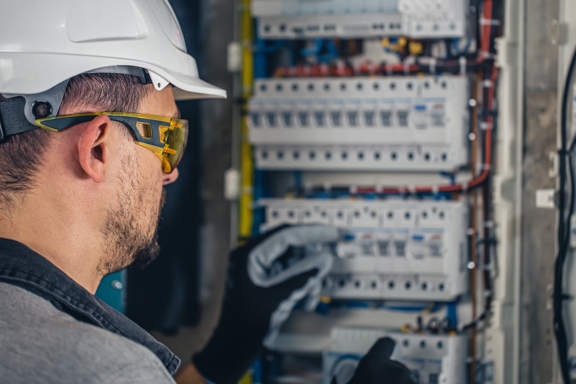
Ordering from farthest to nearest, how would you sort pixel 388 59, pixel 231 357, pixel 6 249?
pixel 388 59 → pixel 231 357 → pixel 6 249

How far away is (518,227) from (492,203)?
0.44ft

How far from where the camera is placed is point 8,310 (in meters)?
0.93

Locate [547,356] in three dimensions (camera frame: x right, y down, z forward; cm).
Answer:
(90, 57, 209)

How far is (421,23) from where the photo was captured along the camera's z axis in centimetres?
217

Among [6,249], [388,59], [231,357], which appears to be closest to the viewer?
[6,249]

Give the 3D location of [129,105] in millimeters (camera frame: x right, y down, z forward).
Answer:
(-328, -178, 1241)

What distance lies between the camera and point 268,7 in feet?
7.52

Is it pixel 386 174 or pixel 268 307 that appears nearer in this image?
pixel 268 307

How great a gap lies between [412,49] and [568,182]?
74 centimetres

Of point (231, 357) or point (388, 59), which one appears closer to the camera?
point (231, 357)

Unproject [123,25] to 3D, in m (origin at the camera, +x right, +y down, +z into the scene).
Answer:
(-0.34, -0.35, 1.25)

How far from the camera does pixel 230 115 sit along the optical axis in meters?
2.60

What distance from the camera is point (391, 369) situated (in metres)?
1.77

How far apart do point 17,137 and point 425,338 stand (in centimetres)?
156

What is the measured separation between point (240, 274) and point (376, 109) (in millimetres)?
785

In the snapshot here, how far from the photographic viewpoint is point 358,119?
7.40 feet

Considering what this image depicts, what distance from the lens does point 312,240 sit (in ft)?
6.97

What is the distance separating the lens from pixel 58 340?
0.89 m

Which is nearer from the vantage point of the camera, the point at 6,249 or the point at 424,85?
the point at 6,249

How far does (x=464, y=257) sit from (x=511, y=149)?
1.40 ft

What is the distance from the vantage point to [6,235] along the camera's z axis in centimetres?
111

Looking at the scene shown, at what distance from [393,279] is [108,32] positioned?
1436 mm
